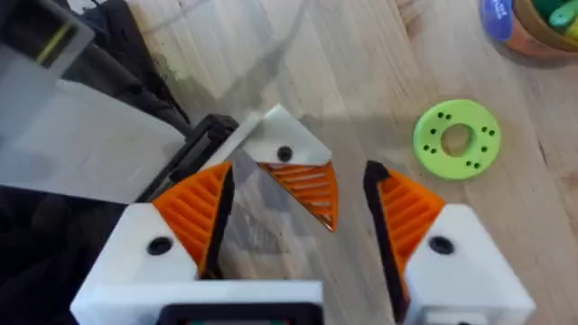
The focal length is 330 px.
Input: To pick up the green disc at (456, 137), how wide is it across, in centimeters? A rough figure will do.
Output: About 9 cm.
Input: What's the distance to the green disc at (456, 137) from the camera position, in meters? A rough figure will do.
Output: About 0.37 m.
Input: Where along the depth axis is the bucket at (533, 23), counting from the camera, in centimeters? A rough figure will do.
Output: About 27 cm.
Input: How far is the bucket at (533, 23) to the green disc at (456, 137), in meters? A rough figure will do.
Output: About 0.14 m.
